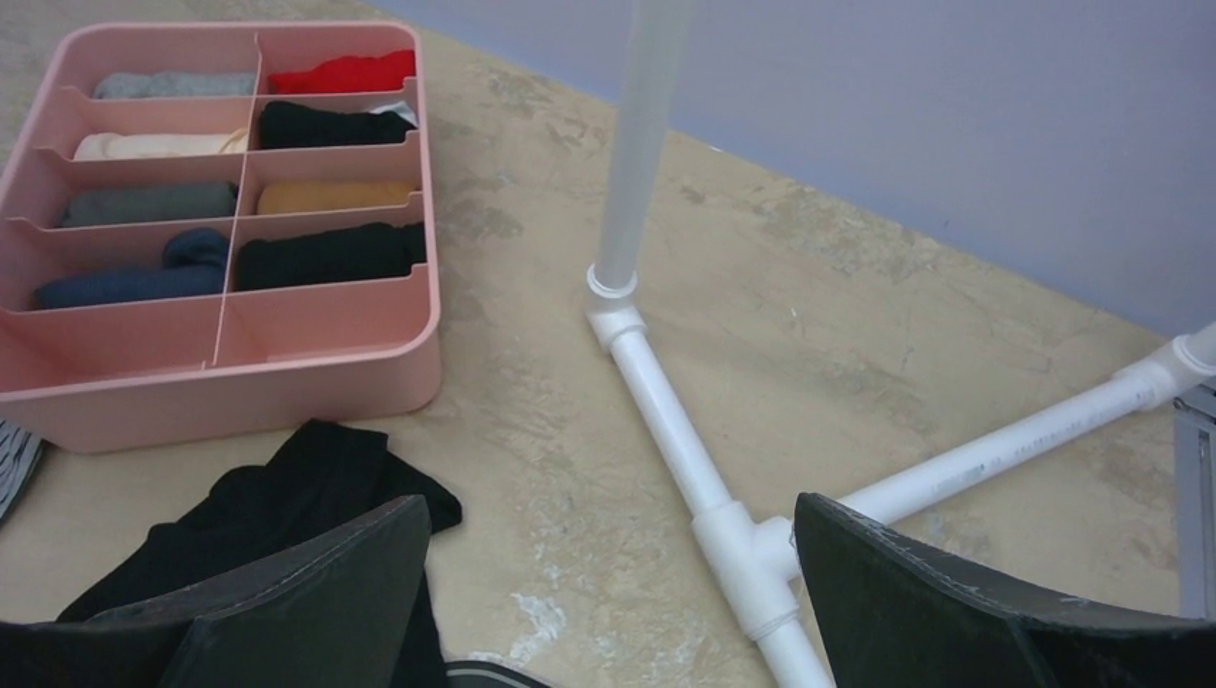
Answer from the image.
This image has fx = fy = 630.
Can you measure the cloth at pixel (369, 251) to the pink tray at pixel (99, 390)?
A: 0.08m
B: 0.15m
-> B
What would a ruler say the cloth at pixel (369, 251) is, lengthwise?
A: 0.02m
B: 0.11m
C: 0.01m
D: 0.05m
-> B
Need to know the nearer one: the cloth at pixel (369, 251) or the pink tray.
A: the pink tray
B: the cloth
-> A
